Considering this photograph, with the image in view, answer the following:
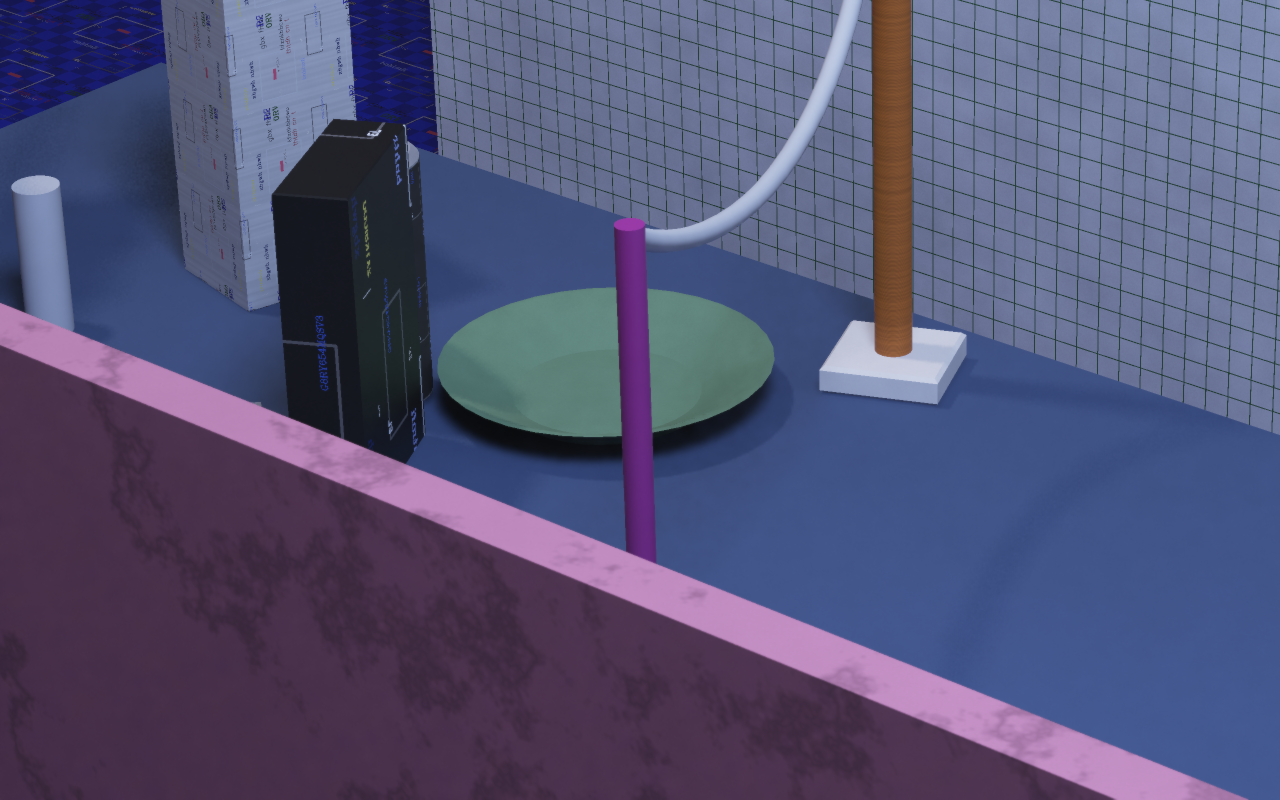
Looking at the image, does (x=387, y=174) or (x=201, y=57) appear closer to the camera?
(x=387, y=174)

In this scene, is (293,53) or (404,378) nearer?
(404,378)

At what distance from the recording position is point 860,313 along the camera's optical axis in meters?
2.127

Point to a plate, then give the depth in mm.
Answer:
(575,363), 2077 mm

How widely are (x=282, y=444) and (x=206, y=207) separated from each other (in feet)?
3.177

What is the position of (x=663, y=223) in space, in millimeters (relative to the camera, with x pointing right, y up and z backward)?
(15, 110, -2580)

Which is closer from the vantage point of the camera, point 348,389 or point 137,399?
point 137,399

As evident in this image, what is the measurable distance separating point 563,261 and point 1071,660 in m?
0.488

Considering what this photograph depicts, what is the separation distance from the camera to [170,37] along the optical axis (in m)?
2.135

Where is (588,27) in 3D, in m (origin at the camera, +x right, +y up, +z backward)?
(-0.032, 0.231, -2.561)

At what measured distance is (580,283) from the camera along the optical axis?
2.171m

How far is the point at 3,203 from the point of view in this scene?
228.7 cm

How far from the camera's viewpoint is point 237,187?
2.120 meters

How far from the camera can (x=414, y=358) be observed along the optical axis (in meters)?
1.991

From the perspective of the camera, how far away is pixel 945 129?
7.852ft

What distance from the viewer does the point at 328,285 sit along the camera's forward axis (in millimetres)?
1892

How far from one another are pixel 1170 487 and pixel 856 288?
1.850ft

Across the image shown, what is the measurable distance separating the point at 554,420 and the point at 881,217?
18.8cm

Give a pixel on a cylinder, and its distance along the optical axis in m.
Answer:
[43, 250], 2.108 m
